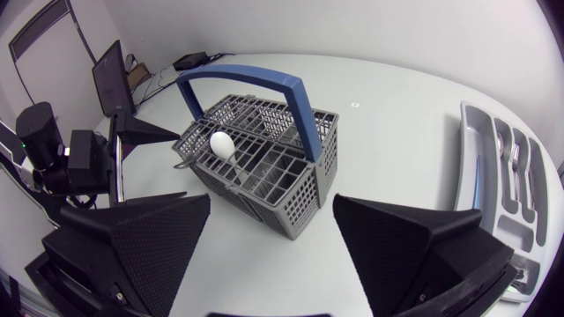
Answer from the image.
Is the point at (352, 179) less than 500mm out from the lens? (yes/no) Yes.
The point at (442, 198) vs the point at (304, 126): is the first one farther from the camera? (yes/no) Yes.
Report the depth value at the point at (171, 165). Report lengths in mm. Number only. 457
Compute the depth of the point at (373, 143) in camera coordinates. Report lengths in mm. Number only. 346
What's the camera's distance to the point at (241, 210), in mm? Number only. 318
